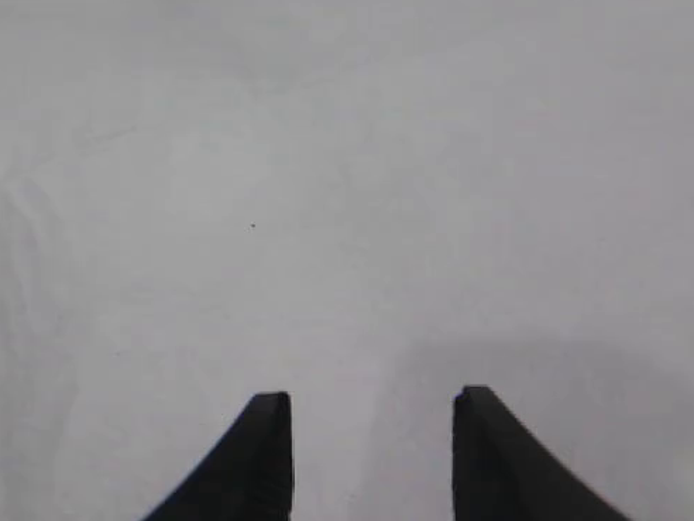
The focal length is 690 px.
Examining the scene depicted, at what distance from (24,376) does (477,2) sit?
0.886 feet

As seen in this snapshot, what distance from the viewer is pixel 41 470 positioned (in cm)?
21.2

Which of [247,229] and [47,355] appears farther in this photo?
[247,229]

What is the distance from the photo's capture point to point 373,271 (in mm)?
250

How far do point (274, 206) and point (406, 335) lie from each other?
0.253ft

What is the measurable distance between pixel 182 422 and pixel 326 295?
0.207ft

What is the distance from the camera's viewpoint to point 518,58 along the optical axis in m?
0.322

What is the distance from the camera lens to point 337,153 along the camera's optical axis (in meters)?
0.289

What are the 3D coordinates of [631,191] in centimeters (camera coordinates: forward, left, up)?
(26.8, -11.1, 2.7)

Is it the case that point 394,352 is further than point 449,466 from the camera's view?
Yes

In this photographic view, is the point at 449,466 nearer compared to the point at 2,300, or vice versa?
the point at 449,466

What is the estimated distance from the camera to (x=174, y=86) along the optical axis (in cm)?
31.9

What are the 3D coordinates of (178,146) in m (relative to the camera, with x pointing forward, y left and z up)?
(0.295, 0.072, 0.049)

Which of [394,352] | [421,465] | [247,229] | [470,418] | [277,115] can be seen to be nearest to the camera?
[470,418]

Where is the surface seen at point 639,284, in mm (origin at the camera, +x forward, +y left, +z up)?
(241, -102, -8)

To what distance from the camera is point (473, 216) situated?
264 millimetres

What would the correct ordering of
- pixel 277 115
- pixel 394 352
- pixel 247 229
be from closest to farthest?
pixel 394 352 < pixel 247 229 < pixel 277 115

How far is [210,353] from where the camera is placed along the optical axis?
23.3 cm

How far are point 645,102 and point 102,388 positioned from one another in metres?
0.247

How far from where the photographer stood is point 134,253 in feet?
0.854

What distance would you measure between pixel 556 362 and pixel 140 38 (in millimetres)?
252

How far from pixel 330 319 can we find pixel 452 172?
0.084m

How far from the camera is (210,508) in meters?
0.083
